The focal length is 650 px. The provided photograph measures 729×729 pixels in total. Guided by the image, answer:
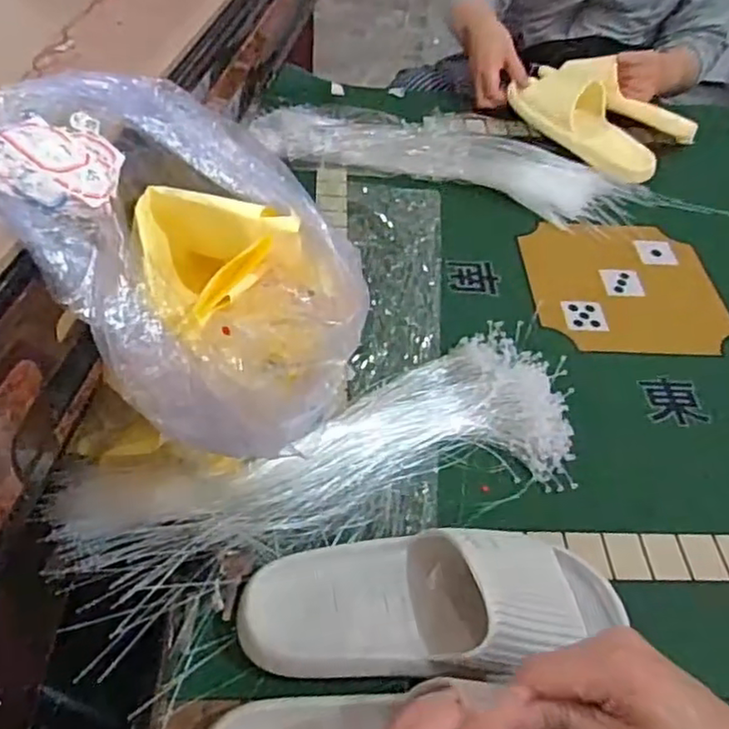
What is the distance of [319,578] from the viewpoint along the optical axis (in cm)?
45.7

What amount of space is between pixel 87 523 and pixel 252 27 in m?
0.47

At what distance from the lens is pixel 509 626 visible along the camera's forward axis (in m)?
0.40

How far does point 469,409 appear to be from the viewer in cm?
56.9

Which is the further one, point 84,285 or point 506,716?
point 84,285

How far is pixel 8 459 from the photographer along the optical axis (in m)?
0.33

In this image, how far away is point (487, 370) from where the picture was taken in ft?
1.95

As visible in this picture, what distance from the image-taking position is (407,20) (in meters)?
2.51

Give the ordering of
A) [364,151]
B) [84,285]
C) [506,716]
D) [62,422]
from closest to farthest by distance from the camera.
[506,716]
[84,285]
[62,422]
[364,151]

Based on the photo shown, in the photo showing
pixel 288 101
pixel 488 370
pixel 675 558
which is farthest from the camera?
pixel 288 101

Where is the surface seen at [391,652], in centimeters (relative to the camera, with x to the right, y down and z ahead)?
(1.8, 18.9, 42.8)

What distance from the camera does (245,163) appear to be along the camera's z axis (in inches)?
17.37

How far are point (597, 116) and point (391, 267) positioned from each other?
1.297ft

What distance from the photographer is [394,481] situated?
1.754 ft

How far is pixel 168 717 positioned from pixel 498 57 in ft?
2.96

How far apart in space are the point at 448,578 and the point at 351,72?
2269mm

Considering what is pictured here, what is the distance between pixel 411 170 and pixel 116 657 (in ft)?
2.06

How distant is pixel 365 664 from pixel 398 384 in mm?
244

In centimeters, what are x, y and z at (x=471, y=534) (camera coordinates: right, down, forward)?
(7.4, 11.8, 45.4)

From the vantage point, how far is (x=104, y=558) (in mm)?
459

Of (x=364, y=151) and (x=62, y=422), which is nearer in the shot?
(x=62, y=422)

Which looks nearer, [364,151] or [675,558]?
[675,558]

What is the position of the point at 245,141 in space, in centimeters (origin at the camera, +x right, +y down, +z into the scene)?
(-8.1, -15.0, 44.1)
